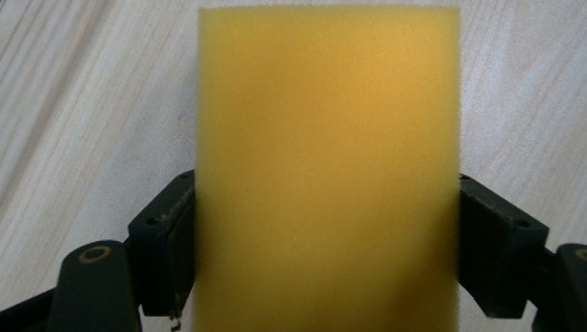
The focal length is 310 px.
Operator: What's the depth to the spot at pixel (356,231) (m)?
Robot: 0.072 m.
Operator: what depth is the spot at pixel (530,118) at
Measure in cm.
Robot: 11.0 cm.
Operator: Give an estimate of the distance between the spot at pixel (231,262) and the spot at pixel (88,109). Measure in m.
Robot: 0.084 m.
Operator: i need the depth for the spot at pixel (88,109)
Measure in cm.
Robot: 11.2 cm.
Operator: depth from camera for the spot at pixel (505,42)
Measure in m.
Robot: 0.111 m.
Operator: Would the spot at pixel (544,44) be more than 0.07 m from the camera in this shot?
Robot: Yes.
